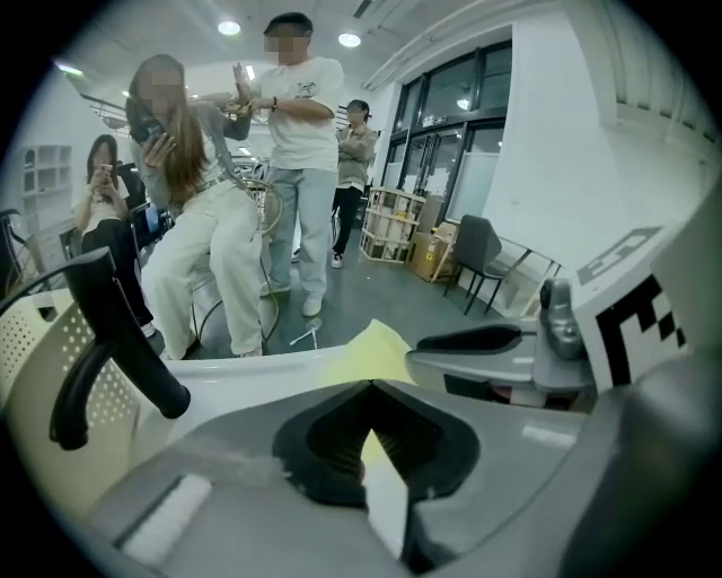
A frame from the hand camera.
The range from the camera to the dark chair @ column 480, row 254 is 114 centimeters.
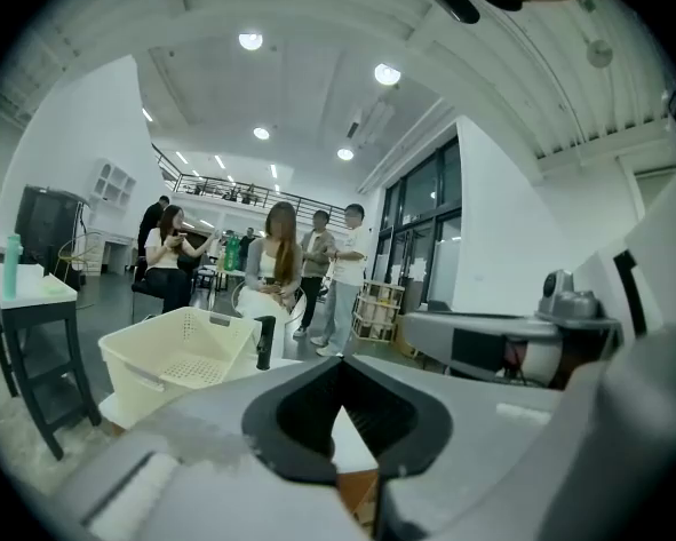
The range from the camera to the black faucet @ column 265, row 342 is 48 centimeters.
